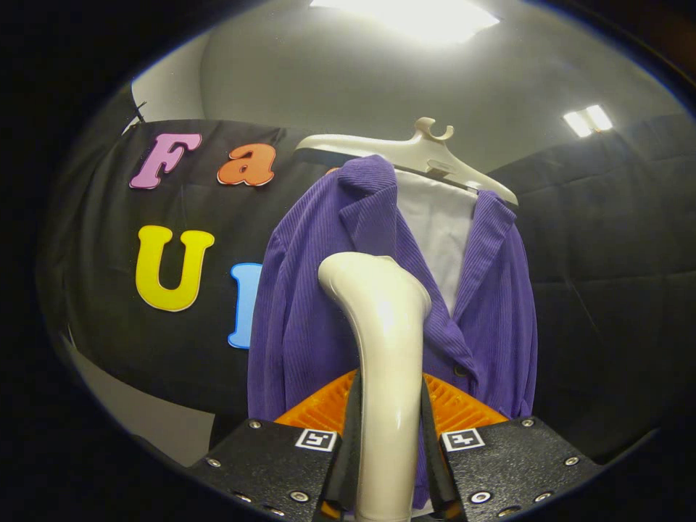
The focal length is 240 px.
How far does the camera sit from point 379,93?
1.21m

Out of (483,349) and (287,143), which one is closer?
(483,349)

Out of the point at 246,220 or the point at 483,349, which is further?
the point at 246,220

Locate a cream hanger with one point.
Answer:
[420, 152]

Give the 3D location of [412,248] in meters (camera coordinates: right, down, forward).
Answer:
(0.059, -0.014, 0.213)

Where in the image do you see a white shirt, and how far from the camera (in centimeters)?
(437, 233), 25.2 centimeters

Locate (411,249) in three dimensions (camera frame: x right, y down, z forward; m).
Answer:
(0.058, -0.013, 0.212)

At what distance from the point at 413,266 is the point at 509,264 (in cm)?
15.0

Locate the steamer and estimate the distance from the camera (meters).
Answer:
(383, 363), 0.111 meters

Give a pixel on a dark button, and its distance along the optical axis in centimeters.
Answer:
(459,370), 19.7 centimeters

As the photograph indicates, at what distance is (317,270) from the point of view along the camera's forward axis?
0.649 ft

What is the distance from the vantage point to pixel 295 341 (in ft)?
0.58

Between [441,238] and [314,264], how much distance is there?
14.5cm

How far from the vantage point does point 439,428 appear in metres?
0.07

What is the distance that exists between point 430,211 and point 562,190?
2.242ft

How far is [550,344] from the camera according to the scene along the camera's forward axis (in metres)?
0.46

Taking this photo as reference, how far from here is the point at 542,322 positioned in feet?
1.66

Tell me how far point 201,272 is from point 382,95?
1.57 metres

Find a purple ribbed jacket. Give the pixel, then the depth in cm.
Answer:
[310,312], 18.7 cm

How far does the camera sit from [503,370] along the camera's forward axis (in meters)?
0.21

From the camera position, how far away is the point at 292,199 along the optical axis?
793mm

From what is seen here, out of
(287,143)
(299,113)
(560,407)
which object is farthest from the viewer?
(299,113)
